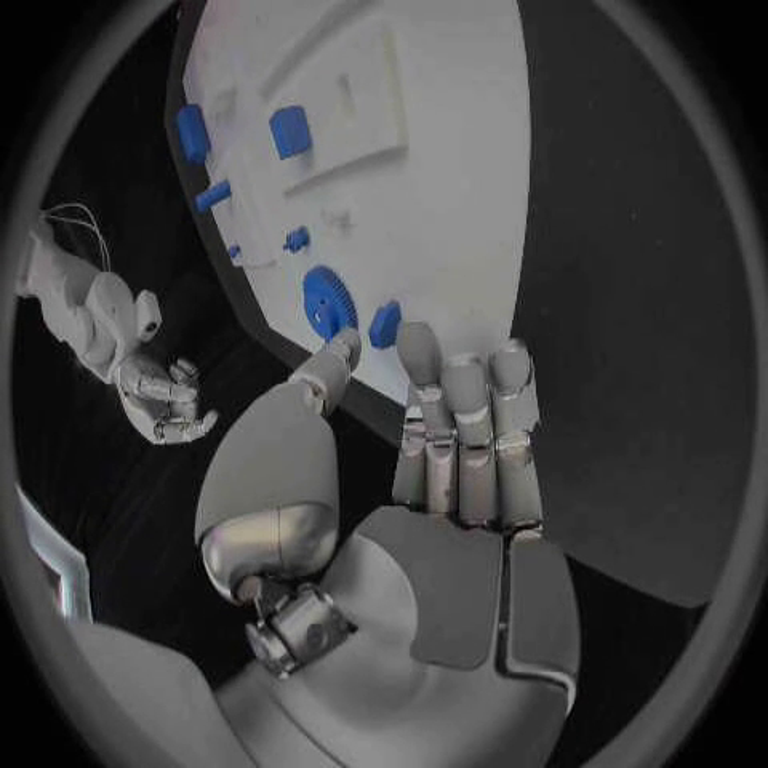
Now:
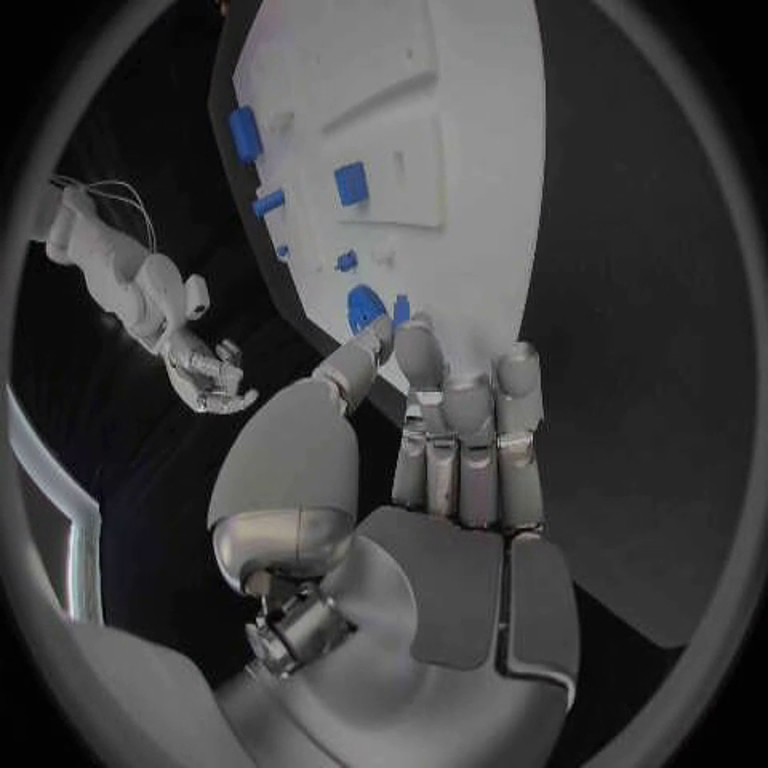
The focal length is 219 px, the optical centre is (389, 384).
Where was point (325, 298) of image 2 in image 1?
[282, 296]
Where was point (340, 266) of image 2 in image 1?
[288, 245]
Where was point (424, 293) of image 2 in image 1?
[390, 252]
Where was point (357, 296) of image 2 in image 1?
[313, 281]
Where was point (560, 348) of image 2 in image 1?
[572, 282]
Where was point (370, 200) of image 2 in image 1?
[314, 149]
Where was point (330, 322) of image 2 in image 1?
[290, 323]
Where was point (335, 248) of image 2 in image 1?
[283, 227]
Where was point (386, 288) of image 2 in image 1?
[346, 264]
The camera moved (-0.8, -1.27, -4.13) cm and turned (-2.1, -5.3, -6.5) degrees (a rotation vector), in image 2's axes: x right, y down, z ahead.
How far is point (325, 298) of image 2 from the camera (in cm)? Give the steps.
Match in image 1: (282, 296)
Lens distortion: too large to triangulate
Estimated depth ≈ 30.5 cm
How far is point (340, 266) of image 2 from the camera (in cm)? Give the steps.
Match in image 1: (288, 245)
Lens distortion: too large to triangulate
Estimated depth ≈ 19.5 cm
